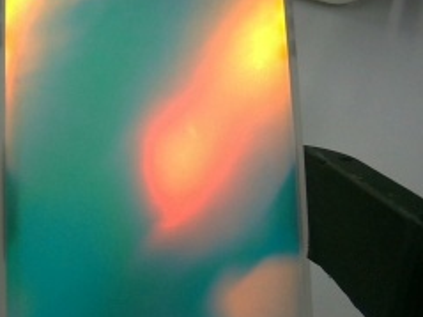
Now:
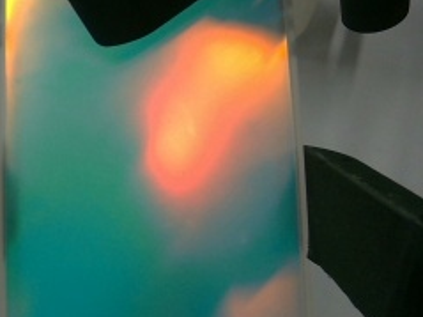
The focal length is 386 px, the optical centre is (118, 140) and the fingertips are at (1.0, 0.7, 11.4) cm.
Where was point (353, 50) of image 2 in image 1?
[414, 13]
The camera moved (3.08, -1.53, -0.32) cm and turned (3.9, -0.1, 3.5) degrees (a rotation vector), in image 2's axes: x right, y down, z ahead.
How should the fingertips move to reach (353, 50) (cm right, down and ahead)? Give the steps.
Match in image 1: (414, 13)
Lens distortion: small
Corrected for the turn = (414, 13) rotated by (-3.9, 0.1, -3.5) degrees = (401, 24)
Parallax in x = 401 - 353 = 48 px
Pixels from centre = 401 - 118 = 283 px
Depth = (focal length · move right - pixels from centre · move ahead) / parallax = (386 · 3.08 - 283 · (-0.32)) / 48 = (1188.88 - (-90.56)) / 48 = 1279.44 / 48 = 26.7 cm
Right of the camera ≈ 16.4 cm
Down from the camera ≈ -6.3 cm
Offset = (right, down, depth) - fingertips = (16.4, -6.3, 26.7) - (1.0, 0.7, 11.4) = (15.4, -7.0, 15.3) cm
Between the fingers? no
